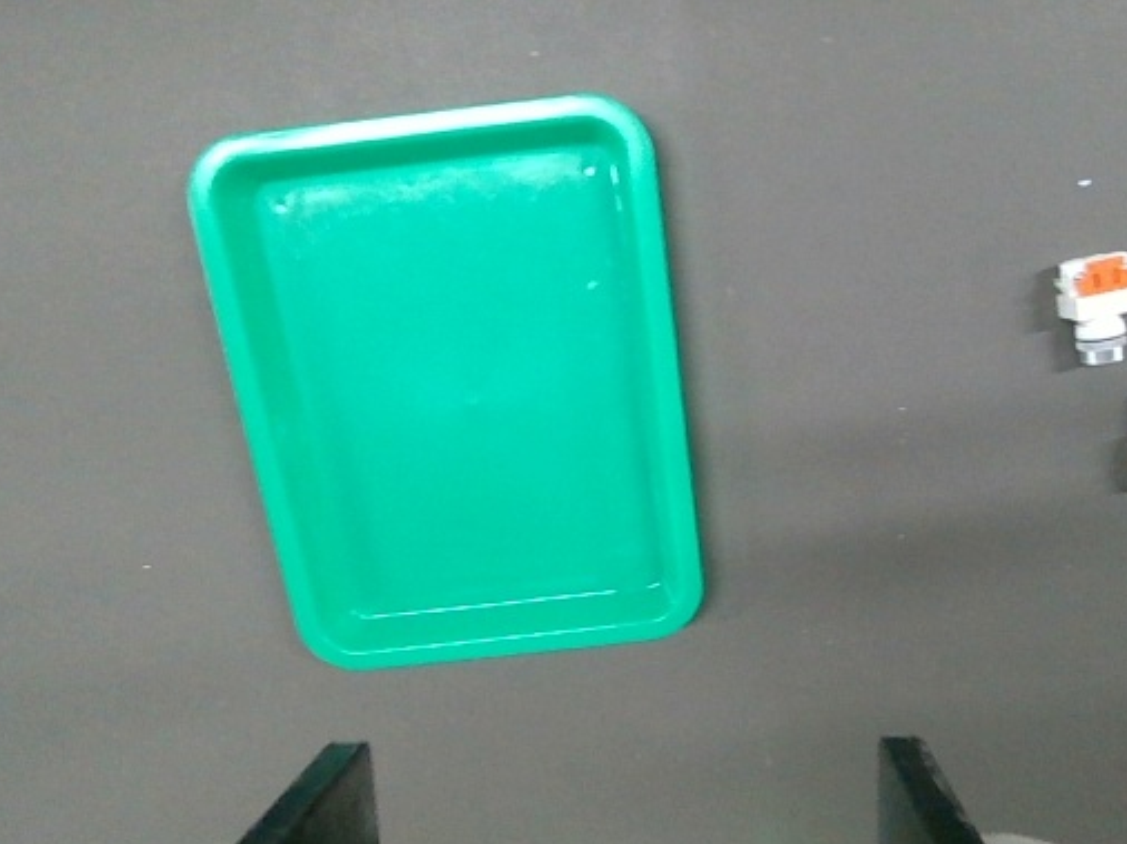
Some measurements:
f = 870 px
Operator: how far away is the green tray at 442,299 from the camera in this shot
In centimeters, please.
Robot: Its depth is about 52.5 cm.
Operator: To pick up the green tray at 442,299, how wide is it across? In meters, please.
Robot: I'd say 0.264 m.
